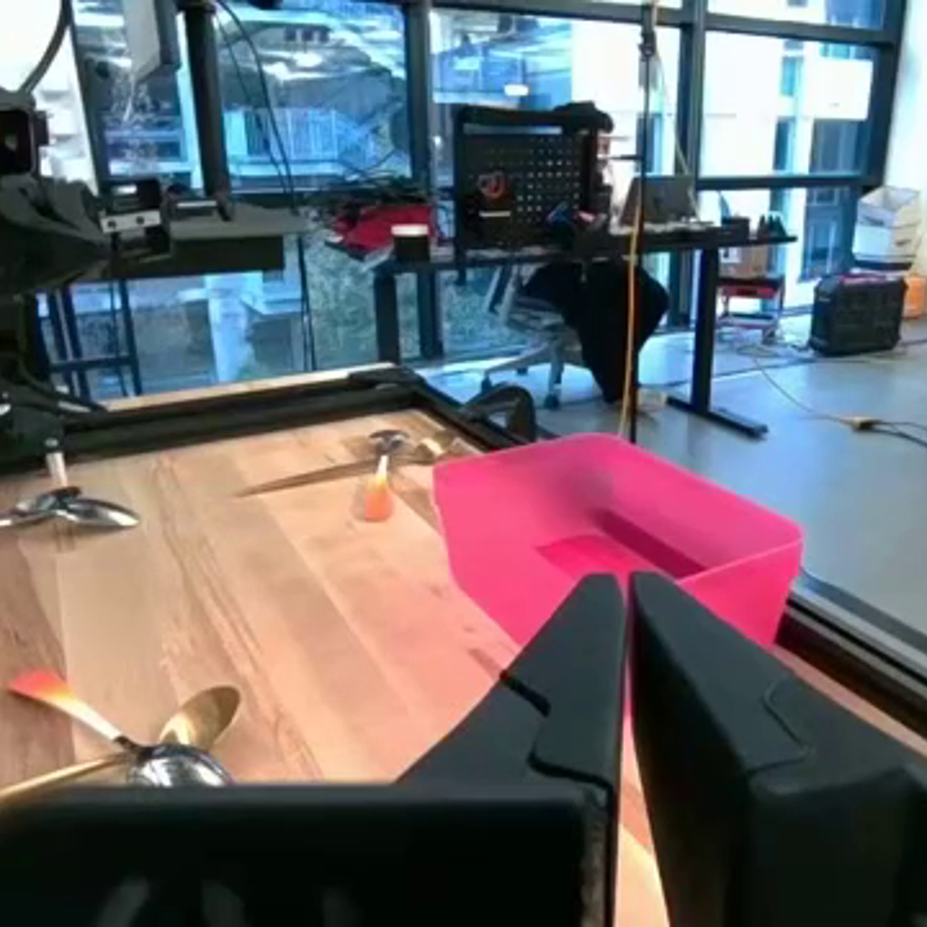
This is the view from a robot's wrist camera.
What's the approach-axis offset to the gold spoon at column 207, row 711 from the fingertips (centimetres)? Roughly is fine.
21
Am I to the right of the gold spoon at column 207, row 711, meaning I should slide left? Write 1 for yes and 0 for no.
1
